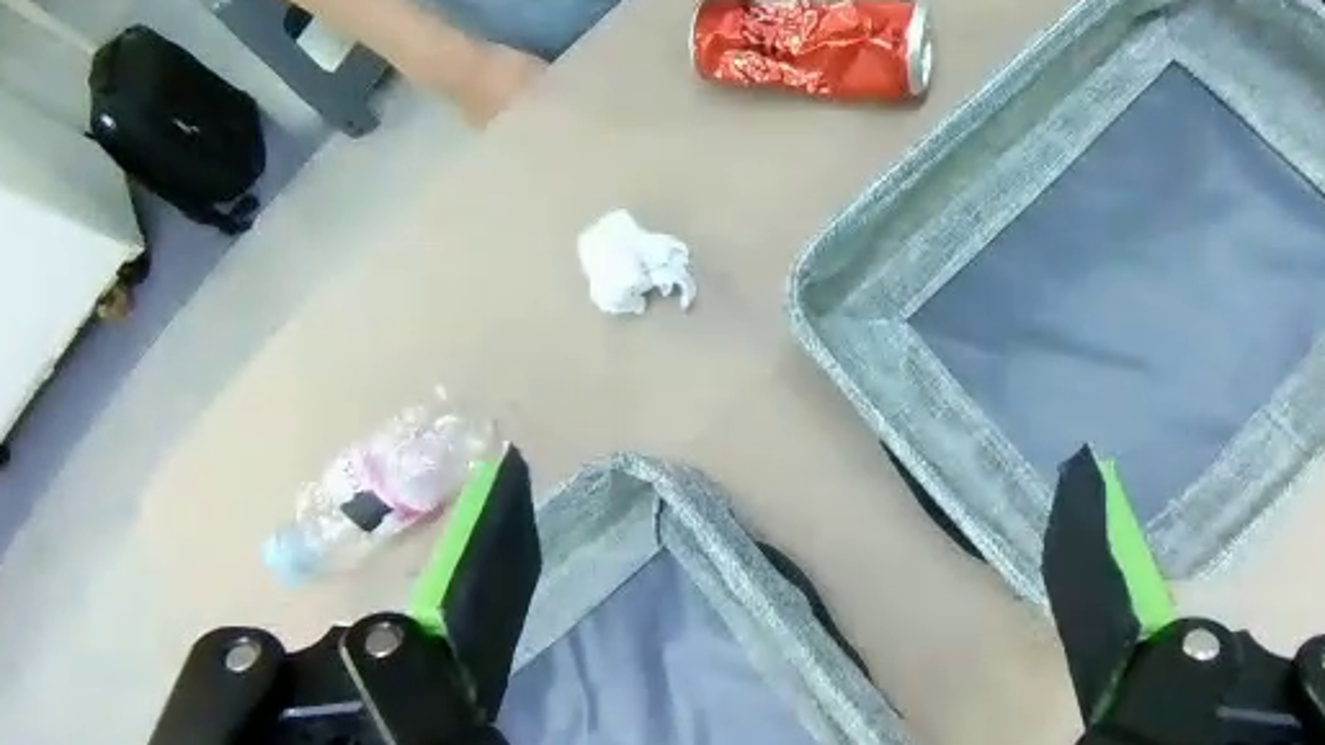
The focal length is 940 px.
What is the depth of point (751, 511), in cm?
46.4
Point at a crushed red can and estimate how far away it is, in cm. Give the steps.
Pixel: (823, 47)
Edge pixels: (691, 44), (931, 49)
Size in pixels = sqrt((931 - 691)**2 + (49 - 44)**2) = 240 px
True size ~ 13.0 cm
Distance from the camera = focal length * true size / size in pixels = 940 * 13.0 / 240 = 50.9 cm
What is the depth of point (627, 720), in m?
0.439
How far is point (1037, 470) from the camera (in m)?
0.423
